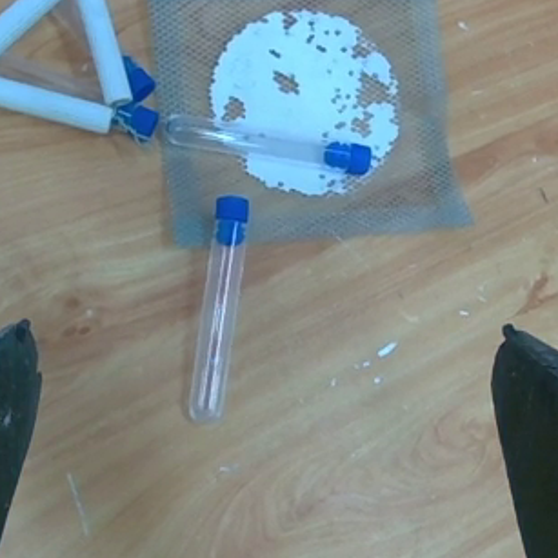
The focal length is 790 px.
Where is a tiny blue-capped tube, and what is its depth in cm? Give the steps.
Position in the image: (224, 264)
Endpoints: (204, 421), (235, 196)
Apparent span = sqrt((235 - 204)^2 + (421 - 196)^2) = 227 px
True span ≈ 8.5 cm
Depth = focal length * true span / apparent span = 790 * 8.5 / 227 = 29.6 cm
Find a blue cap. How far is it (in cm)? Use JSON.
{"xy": [348, 155], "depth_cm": 32.3}
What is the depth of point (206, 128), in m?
0.320
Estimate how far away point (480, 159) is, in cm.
35.2
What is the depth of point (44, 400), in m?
0.285
